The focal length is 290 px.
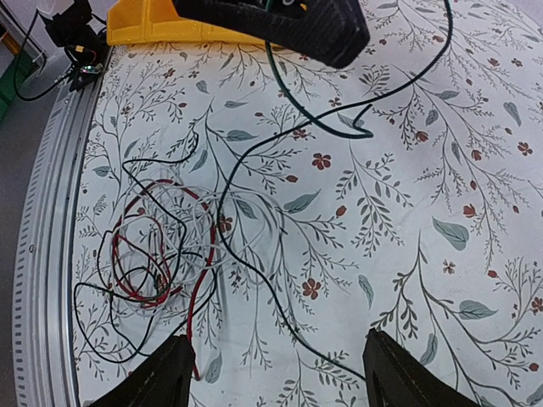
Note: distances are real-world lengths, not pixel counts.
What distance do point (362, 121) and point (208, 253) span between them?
17.6cm

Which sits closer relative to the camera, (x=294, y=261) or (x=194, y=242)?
(x=294, y=261)

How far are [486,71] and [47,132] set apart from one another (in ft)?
2.11

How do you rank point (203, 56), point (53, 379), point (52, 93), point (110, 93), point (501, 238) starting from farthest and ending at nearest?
1. point (52, 93)
2. point (110, 93)
3. point (203, 56)
4. point (53, 379)
5. point (501, 238)

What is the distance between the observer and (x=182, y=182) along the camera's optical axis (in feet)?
0.86

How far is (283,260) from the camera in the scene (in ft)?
0.69

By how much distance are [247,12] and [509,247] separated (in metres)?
0.23

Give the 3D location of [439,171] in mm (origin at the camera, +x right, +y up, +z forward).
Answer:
(137, 25, 210)

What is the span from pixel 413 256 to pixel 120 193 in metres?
0.28

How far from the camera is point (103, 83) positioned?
39.5cm

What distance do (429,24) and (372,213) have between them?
0.28 m

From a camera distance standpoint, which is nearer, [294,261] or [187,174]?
[294,261]

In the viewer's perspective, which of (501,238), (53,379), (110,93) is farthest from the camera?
(110,93)

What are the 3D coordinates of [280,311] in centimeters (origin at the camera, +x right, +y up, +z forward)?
(0.5, -7.8, 19.5)

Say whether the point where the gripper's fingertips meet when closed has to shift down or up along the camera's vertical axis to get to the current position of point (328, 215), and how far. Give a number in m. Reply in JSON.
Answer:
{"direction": "up", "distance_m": 0.042}

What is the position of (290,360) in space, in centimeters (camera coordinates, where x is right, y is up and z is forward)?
(1.2, -10.9, 17.8)

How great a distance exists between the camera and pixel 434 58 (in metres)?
0.26

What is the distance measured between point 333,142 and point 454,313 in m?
0.17

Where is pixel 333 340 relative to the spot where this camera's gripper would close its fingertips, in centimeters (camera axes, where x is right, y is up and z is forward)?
(3.9, -4.2, 8.5)

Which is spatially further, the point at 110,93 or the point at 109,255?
the point at 110,93

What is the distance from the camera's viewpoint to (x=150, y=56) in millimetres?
389

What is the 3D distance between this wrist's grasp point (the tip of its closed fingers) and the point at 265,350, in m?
0.11

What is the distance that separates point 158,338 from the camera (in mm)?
204

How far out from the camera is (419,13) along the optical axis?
0.30 m

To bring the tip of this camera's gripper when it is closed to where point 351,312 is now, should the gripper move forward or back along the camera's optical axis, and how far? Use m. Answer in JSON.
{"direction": "forward", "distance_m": 0.090}

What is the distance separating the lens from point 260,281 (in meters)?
0.21

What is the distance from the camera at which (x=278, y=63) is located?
30.5 centimetres
